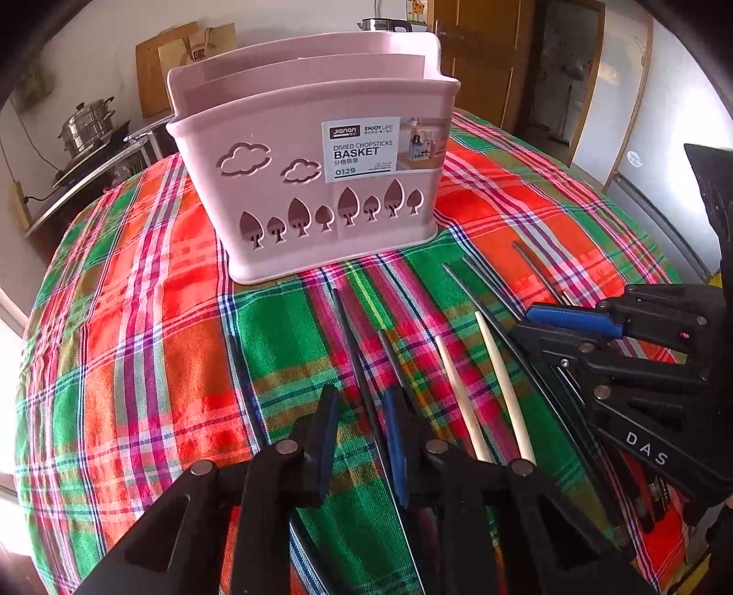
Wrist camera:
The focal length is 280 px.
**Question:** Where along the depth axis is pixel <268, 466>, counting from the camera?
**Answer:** 6.5 cm

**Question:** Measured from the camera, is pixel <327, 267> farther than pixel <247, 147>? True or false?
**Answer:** true

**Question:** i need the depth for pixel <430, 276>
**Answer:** 16.6 cm

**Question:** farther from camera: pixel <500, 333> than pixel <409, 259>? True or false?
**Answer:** false

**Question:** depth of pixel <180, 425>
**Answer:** 11.5 cm

